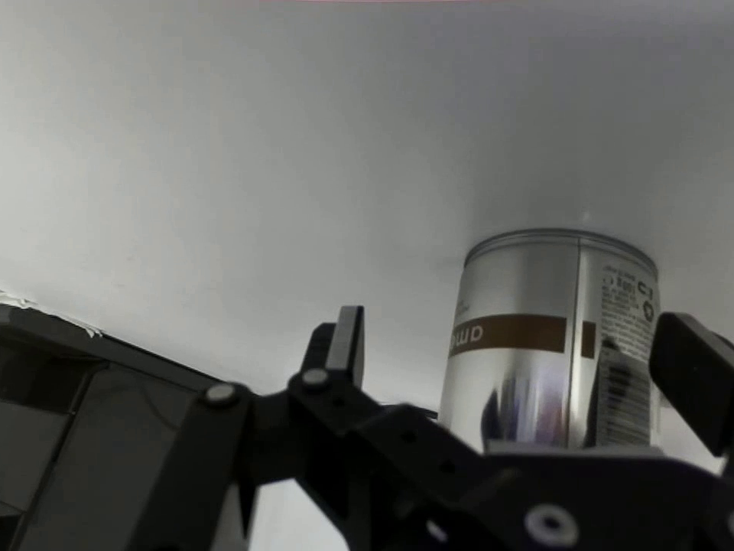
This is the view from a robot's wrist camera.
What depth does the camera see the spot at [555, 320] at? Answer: 16.2 centimeters
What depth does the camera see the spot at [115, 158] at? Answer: 20.2 centimeters
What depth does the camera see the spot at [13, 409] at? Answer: 58.6 centimeters
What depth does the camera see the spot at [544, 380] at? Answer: 15.4 centimeters
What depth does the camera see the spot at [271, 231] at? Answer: 23.0 centimeters
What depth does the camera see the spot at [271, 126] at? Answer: 16.1 centimeters
